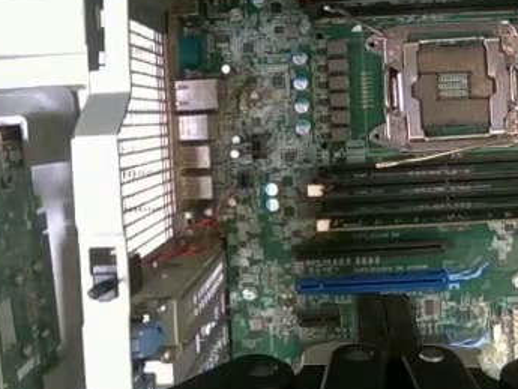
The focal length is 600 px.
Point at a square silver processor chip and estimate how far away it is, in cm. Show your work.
Position in the image: (454, 74)
Edges: (449, 25), (454, 146)
Size in the image = √((454 − 449)² + (146 − 25)²) = 121 px
Physical size ≈ 7.2 cm
Distance = focal length × physical size / size in the image = 600 × 7.2 / 121 = 35.7 cm
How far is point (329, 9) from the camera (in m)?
0.353
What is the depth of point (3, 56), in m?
0.376
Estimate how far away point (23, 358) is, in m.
0.322
